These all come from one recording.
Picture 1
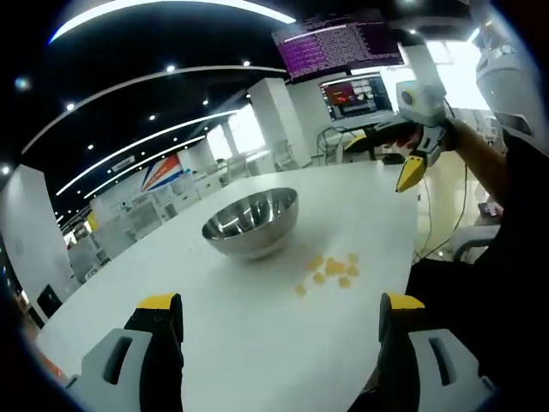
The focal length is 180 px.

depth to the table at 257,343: 7 inches
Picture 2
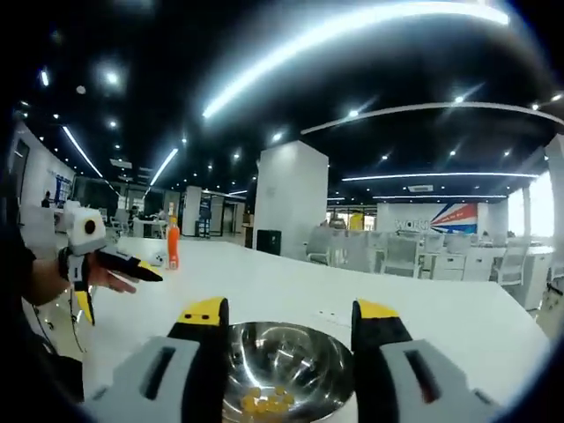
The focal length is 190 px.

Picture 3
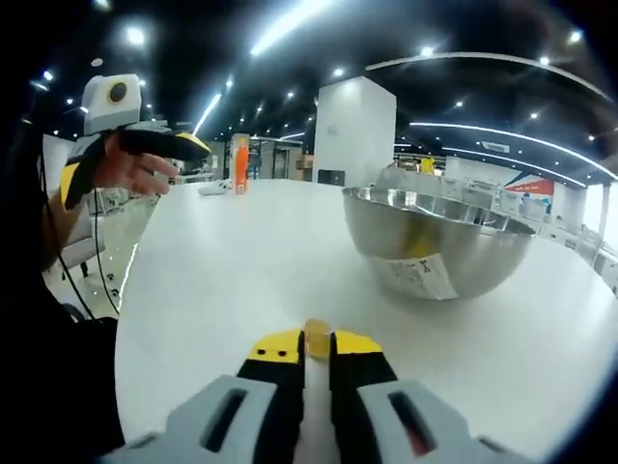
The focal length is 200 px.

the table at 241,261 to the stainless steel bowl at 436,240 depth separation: 5 inches
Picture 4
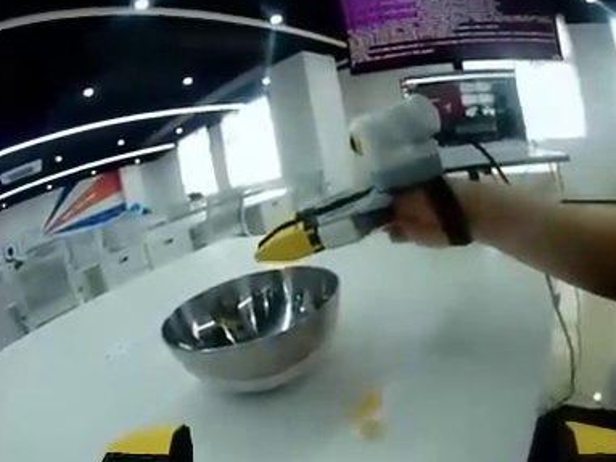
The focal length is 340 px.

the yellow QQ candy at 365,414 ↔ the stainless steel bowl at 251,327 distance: 7 inches
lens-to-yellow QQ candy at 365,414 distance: 10 inches
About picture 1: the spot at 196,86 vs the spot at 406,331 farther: the spot at 196,86
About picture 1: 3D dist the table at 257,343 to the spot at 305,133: 186 inches
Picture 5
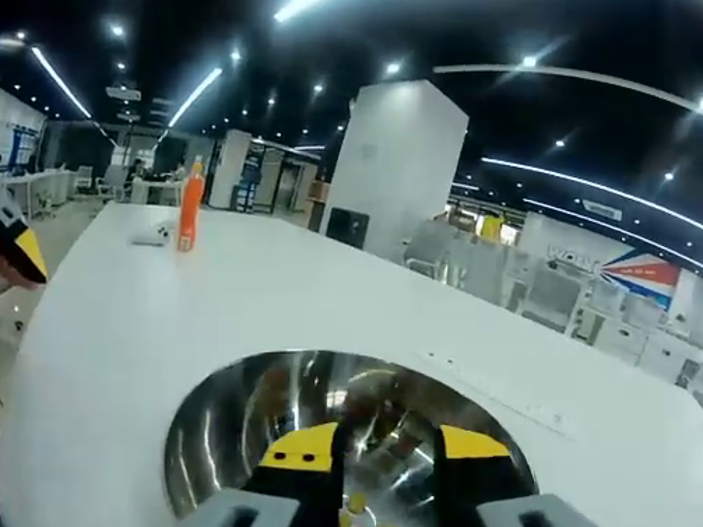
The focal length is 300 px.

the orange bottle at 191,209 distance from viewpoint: 27 inches
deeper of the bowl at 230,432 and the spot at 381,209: the spot at 381,209
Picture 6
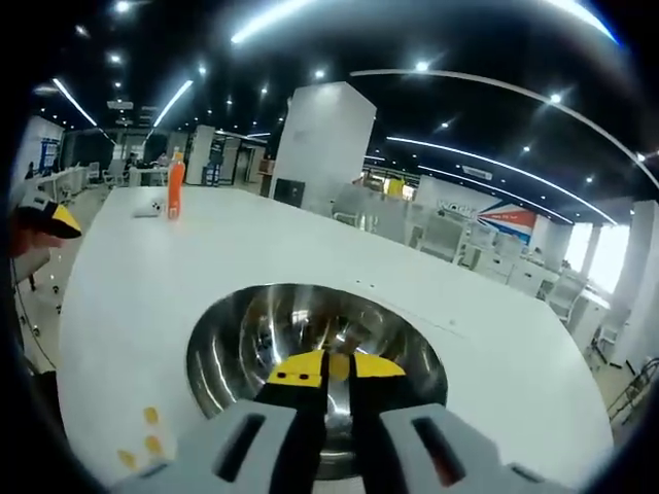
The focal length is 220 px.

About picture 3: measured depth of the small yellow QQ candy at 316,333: 5 inches
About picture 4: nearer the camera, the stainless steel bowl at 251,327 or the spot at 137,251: the stainless steel bowl at 251,327
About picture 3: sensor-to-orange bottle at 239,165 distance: 29 inches
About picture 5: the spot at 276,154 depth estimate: 247 inches
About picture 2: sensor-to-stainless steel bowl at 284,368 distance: 7 inches
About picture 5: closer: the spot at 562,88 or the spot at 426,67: the spot at 562,88
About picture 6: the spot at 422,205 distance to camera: 86 inches
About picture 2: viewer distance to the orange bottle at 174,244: 28 inches
